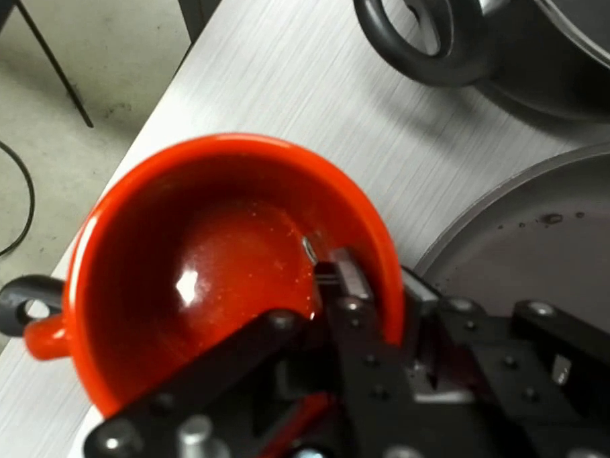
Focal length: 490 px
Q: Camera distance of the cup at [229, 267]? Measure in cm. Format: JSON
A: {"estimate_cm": 20.3}
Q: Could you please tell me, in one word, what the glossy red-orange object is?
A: Cup
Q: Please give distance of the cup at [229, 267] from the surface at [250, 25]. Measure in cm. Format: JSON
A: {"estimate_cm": 17.7}
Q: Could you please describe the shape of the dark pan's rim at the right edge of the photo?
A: The visible part of the pan's rim is curved, like part of a circle.
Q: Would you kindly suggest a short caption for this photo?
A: Robot gripper at work among kitchenware
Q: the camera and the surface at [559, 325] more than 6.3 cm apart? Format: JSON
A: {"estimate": true}
